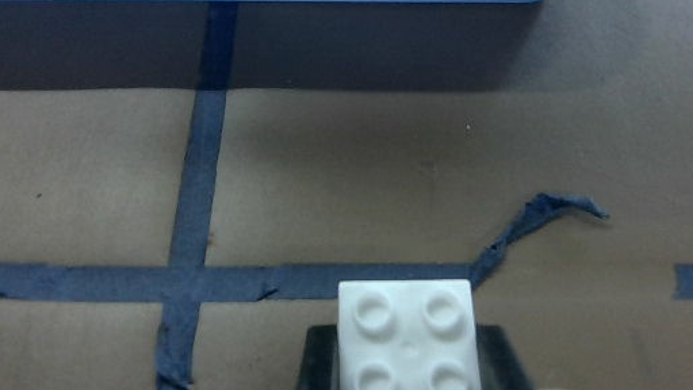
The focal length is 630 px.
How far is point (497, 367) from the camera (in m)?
0.14
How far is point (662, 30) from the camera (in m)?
0.22
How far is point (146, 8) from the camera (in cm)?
22.0
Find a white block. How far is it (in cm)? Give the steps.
Position in the image: (408, 358)
Edges: (340, 358), (477, 356)
Span in pixels = √((477 - 340)² + (358 - 356)²) = 137 px
Real span ≈ 3.1 cm
Depth = focal length × real span / span in pixels = 630 × 3.1 / 137 = 14.3 cm
